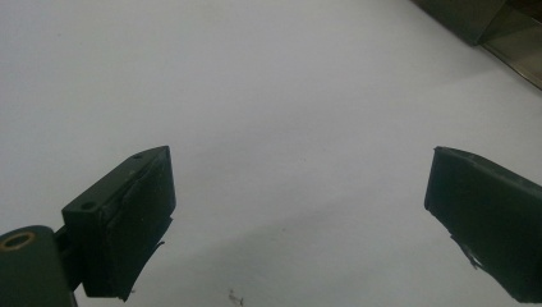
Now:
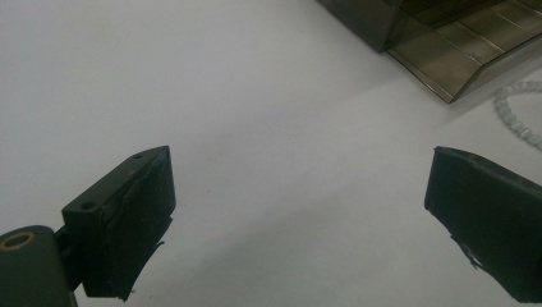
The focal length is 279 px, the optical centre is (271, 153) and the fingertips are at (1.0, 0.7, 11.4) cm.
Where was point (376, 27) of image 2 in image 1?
[474, 21]
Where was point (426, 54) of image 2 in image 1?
[527, 47]
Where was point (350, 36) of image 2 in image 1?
[441, 30]
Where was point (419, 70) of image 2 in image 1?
[517, 63]
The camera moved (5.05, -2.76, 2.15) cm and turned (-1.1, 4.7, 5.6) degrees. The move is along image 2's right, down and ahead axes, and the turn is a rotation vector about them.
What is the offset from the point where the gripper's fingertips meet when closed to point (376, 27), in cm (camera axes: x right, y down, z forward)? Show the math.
Match in image 1: (474, 21)
Lens distortion: small
Without the rotation = (474, 21) rotated by (1.1, -4.7, -5.6) degrees = (429, 4)
Parallax in x = 429 − 376 = 53 px
Pixels from centre = 429 − 271 = 158 px
Depth = (focal length × move right − pixels from centre × move ahead) ÷ parallax = (279 × 5.05 − 158 × 2.15) ÷ 53 = (1408.95 − 339.7) ÷ 53 = 1069.25 ÷ 53 = 20.2 cm
Right of the camera = (x − centre x) × depth ÷ focal length = (376 − 271) × 20.2 ÷ 279 = 7.6 cm
Down from the camera = (y − centre y) × depth ÷ focal length = (27 − 153) × 20.2 ÷ 279 = -9.1 cm
From the fingertips = (right, down, depth) − fingertips = (7.6, -9.1, 20.2) − (1.0, 0.7, 11.4) = (6.6, -9.8, 8.8) cm
Would the fingertips close on that exact spot? no
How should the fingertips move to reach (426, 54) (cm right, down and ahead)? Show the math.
Match in image 1: (527, 47)
Lens distortion: small
Without the rotation = (527, 47) rotated by (1.1, -4.7, -5.6) degrees = (479, 26)
Parallax in x = 479 − 426 = 53 px
Pixels from centre = 479 − 271 = 208 px
Depth = (focal length × move right − pixels from centre × move ahead) ÷ parallax = (279 × 5.05 − 208 × 2.15) ÷ 53 = (1408.95 − 447.2) ÷ 53 = 961.75 ÷ 53 = 18.1 cm
Right of the camera ≈ 10.1 cm
Down from the camera ≈ -6.6 cm
From the fingertips = (right, down, depth) − fingertips = (10.1, -6.6, 18.1) − (1.0, 0.7, 11.4) = (9.1, -7.3, 6.7) cm
Would the fingertips close on that exact spot? no
